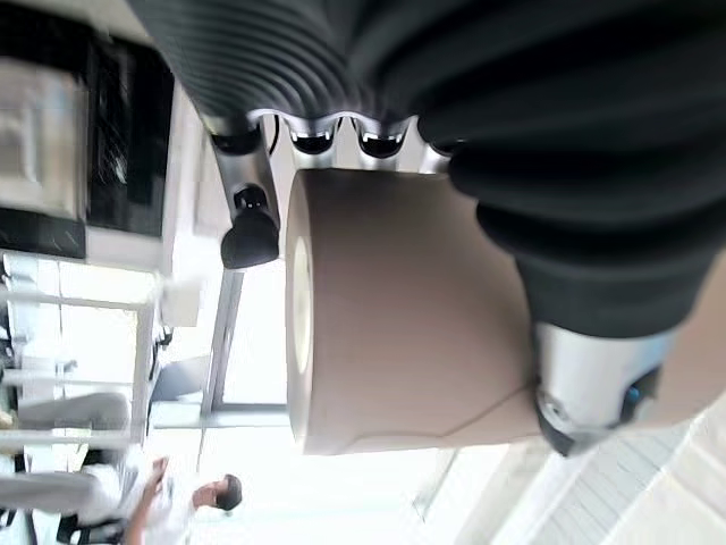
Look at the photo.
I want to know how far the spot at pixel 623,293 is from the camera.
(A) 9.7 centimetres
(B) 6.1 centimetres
(B) 6.1 centimetres
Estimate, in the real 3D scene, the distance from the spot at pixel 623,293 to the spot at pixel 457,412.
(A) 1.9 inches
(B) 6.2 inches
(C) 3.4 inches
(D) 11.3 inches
(A) 1.9 inches
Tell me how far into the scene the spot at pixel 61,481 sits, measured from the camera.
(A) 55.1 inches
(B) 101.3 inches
(A) 55.1 inches
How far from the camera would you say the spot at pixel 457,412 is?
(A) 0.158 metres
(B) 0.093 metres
(B) 0.093 metres
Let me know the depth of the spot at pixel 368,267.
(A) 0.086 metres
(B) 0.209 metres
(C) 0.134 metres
(A) 0.086 metres
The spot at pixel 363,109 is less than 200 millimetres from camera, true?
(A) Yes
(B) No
(A) Yes
